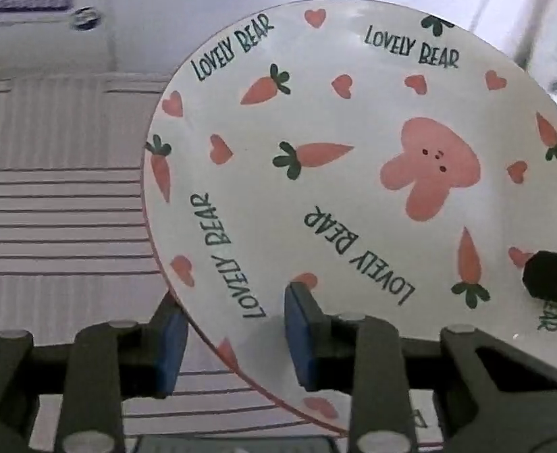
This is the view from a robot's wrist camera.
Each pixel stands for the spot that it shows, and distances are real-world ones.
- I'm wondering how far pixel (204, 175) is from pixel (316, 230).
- ~4.6 centimeters
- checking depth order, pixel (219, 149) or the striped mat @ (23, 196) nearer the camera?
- Pixel (219, 149)
